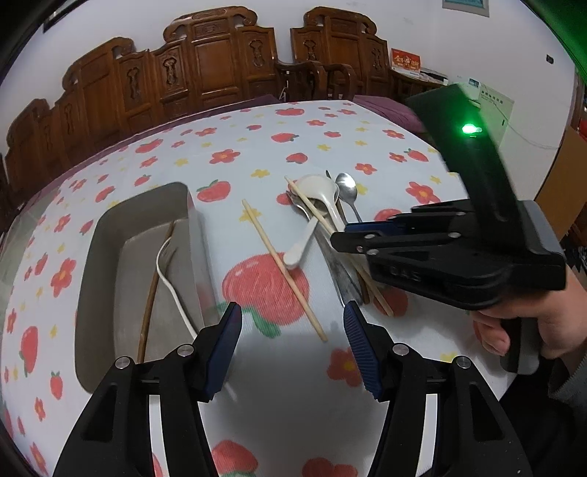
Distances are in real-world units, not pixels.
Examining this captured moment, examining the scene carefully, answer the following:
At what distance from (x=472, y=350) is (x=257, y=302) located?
211 millimetres

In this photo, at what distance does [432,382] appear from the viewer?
6.0 centimetres

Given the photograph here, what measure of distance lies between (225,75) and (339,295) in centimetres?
128.2

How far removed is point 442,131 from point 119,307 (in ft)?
0.95

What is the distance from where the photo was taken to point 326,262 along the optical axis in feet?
0.71

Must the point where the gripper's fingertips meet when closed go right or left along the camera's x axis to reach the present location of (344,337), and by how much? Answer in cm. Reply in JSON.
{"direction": "right", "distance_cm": 4.1}

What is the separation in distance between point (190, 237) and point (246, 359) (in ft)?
0.34

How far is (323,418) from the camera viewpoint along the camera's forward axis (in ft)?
0.42

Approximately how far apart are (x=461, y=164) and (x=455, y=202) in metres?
0.10

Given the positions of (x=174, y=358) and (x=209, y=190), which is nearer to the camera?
(x=174, y=358)

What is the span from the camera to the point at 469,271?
0.254 ft

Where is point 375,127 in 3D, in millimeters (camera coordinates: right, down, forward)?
(202, -298, 466)

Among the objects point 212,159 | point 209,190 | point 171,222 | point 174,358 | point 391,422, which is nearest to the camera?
point 391,422

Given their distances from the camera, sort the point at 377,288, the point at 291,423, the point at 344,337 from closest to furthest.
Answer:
the point at 291,423
the point at 344,337
the point at 377,288

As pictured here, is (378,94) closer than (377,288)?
No

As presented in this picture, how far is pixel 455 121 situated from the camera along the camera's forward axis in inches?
2.54

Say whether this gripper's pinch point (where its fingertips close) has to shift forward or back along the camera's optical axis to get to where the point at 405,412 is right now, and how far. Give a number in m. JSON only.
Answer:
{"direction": "back", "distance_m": 0.085}

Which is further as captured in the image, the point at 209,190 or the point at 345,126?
the point at 345,126

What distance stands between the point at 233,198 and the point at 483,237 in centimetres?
27.0

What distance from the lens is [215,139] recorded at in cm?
41.7

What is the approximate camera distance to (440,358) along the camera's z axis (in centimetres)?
14.8

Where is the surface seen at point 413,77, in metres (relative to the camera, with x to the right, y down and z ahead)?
(0.812, -1.165, 1.025)

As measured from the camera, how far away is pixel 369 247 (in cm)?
14.8

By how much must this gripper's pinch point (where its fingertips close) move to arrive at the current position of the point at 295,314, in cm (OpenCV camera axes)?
(0.2, 1.9, 5.2)

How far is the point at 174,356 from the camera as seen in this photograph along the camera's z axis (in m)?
0.07

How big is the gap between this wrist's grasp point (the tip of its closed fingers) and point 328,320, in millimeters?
61

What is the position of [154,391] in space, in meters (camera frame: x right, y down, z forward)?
(-0.052, 0.053, 0.060)
